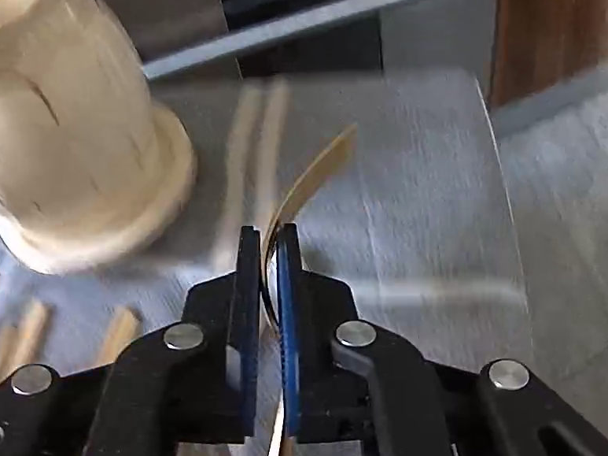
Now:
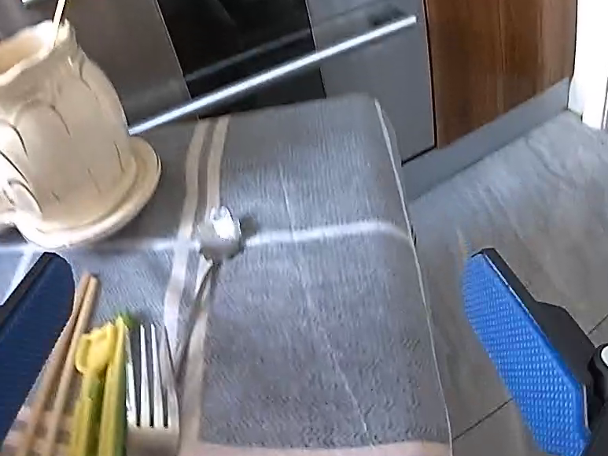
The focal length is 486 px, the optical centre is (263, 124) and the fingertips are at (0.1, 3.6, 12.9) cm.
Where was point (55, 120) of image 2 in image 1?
[36, 104]
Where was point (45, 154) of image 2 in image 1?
[20, 153]
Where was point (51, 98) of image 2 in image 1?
[33, 70]
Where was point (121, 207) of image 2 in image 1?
[136, 218]
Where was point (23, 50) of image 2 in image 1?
out of view
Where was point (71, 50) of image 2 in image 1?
out of view
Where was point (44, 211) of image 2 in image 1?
[23, 222]
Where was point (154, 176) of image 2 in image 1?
[184, 171]
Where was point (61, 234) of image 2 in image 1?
[50, 251]
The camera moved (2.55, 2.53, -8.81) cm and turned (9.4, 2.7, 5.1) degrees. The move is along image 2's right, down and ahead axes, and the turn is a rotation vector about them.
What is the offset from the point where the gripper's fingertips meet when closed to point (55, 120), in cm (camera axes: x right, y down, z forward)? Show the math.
Match in image 1: (36, 104)
Lens distortion: significant, but it mostly cancels in the depth
With the camera's turn undone = (36, 104) rotated by (-9.4, -2.7, -5.1) degrees = (8, 207)
Disparity in y = 207 − 120 = 87 px
Pixels from centre = 207 − 124 = 83 px
Depth = (focal length × move down − pixels from centre × move ahead) ÷ disparity = (486 × 2.53 − 83 × (-8.81)) ÷ 87 = (1229.58 − (-731.23)) ÷ 87 = 1960.81 ÷ 87 = 22.5 cm
Right of the camera ≈ -10.3 cm
Down from the camera ≈ -0.2 cm
Offset = (right, down, depth) − fingertips = (-10.3, -0.2, 22.5) − (0.1, 3.6, 12.9) = (-10.4, -3.8, 9.6) cm
Would the fingertips close on that exact spot? no
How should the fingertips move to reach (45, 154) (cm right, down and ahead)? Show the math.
Match in image 1: (20, 153)
Lens distortion: significant, but it mostly cancels in the depth
With the camera's turn undone = (20, 153) rotated by (-9.4, -2.7, -5.1) degrees = (-9, 260)
Disparity in y = 260 − 154 = 106 px
Pixels from centre = 260 − 124 = 136 px
Depth = (focal length × move down − pixels from centre × move ahead) ÷ disparity = (486 × 2.53 − 136 × (-8.81)) ÷ 106 = (1229.58 − (-1198.16)) ÷ 106 = 2427.74 ÷ 106 = 22.9 cm
Right of the camera ≈ -11.1 cm
Down from the camera ≈ 1.5 cm
Offset = (right, down, depth) − fingertips = (-11.1, 1.5, 22.9) − (0.1, 3.6, 12.9) = (-11.2, -2.1, 10.0) cm
Would the fingertips close on that exact spot? no
